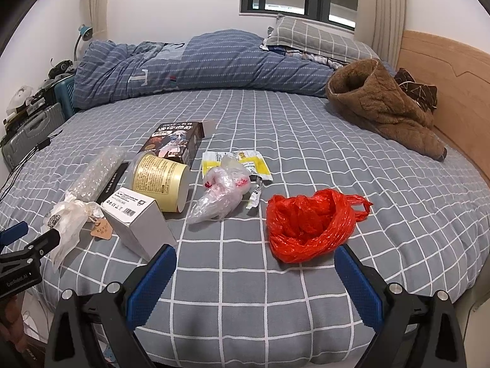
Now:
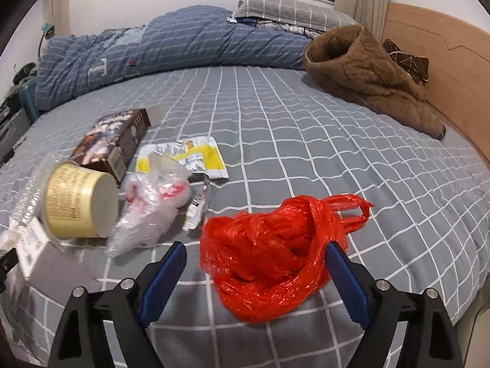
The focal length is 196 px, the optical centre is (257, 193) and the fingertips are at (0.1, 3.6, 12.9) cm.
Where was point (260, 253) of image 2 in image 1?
[302, 214]
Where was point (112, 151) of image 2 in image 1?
[184, 152]
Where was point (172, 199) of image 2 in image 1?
[240, 188]
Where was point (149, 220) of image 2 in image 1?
[226, 199]
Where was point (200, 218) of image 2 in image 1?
[258, 202]
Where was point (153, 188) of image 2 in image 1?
[229, 178]
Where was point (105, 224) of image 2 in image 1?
[182, 202]
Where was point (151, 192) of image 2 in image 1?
[228, 180]
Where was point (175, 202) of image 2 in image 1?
[242, 190]
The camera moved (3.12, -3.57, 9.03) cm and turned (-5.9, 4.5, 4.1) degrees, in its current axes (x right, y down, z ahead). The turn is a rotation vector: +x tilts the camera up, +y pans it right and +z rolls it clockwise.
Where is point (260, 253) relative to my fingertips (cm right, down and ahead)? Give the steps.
In image 1: (302, 214)
Lens distortion: small
Corrected for the turn = (302, 214) rotated by (5.9, -4.5, -4.1) degrees = (287, 191)
Shift in y = 191 - 253 = -62 px
Pixels from centre = 191 - 193 = -2 px
Depth = (focal length × move down - pixels from centre × move ahead) / shift = (196 × (-3.57) - (-2) × 9.03) / (-62) = (-699.72 - (-18.06)) / (-62) = -681.66 / (-62) = 11.0 cm
Right of the camera = (x - centre x) × depth / focal length = (260 - 257) × 11.0 / 196 = 0.2 cm
Down from the camera = (y - centre y) × depth / focal length = (253 - 193) × 11.0 / 196 = 3.4 cm
Offset = (right, down, depth) - fingertips = (0.2, 3.4, 11.0) - (0.1, 3.6, 12.9) = (0.1, -0.2, -1.9) cm
Between the fingers? yes
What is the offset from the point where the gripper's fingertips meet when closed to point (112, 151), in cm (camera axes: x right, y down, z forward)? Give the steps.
In image 1: (184, 152)
Lens distortion: too large to triangulate
Depth by eye ≈ 18.5 cm
Right of the camera ≈ -17.5 cm
Down from the camera ≈ -5.0 cm
Offset = (right, down, depth) - fingertips = (-17.5, -5.0, 18.5) - (0.1, 3.6, 12.9) = (-17.6, -8.6, 5.6) cm
Between the fingers? no
